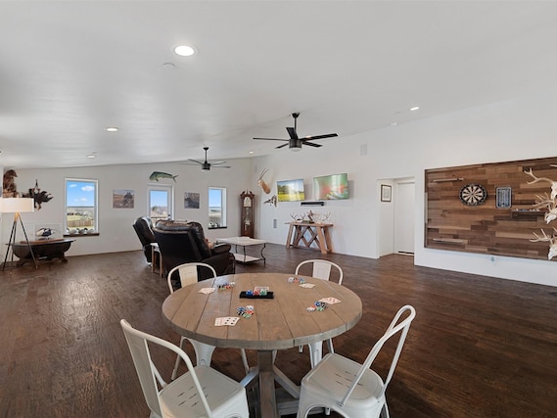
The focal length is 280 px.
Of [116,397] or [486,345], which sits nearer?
[116,397]

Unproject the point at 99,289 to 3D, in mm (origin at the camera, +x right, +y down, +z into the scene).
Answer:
(-2809, 1259, 4486)

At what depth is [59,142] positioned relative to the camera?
4.34 meters

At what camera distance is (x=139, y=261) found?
671 centimetres

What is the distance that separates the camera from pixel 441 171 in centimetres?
568

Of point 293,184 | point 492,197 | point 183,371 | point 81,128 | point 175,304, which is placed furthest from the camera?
point 293,184

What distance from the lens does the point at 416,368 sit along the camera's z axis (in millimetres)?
2262

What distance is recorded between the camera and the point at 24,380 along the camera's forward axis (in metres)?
2.14

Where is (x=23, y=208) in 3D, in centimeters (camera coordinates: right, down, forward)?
(-498, -2, 559)

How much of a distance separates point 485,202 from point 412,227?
281cm

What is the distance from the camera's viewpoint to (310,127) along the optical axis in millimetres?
5498

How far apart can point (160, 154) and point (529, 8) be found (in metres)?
6.55

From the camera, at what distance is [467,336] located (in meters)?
2.81

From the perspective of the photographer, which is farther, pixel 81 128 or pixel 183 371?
pixel 81 128

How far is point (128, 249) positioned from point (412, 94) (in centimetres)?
816

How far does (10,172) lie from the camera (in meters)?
6.48

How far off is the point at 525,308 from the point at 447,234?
7.21 ft

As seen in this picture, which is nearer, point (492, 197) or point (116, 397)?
point (116, 397)

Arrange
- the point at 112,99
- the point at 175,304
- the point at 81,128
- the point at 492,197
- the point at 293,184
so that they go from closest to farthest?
the point at 175,304, the point at 112,99, the point at 81,128, the point at 492,197, the point at 293,184

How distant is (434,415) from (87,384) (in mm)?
2386

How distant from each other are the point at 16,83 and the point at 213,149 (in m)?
4.69

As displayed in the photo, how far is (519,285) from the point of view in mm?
4572

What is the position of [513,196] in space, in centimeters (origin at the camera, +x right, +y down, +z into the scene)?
(401, -22, 482)
